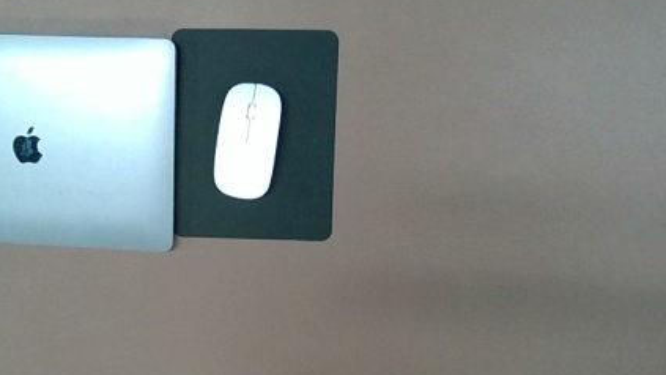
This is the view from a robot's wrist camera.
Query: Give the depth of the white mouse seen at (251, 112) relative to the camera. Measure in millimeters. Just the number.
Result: 592
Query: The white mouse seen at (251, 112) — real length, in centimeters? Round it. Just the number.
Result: 11
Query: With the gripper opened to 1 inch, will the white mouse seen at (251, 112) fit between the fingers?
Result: no
